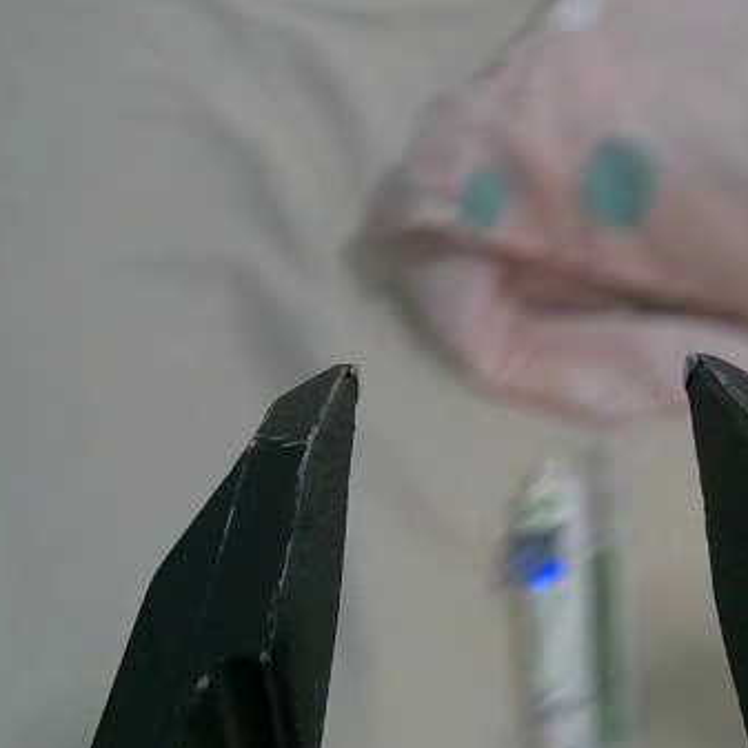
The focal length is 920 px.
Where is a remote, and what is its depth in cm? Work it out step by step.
Location: (562, 638)
Edge pixels: (511, 641), (626, 627)
Span in pixels = √((626 - 511)² + (641 - 627)²) = 116 px
Real span ≈ 4.7 cm
Depth = focal length · real span / span in pixels = 920 · 4.7 / 116 = 37.3 cm
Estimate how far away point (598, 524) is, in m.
0.40
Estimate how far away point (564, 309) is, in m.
0.45
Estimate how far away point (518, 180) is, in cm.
42.8
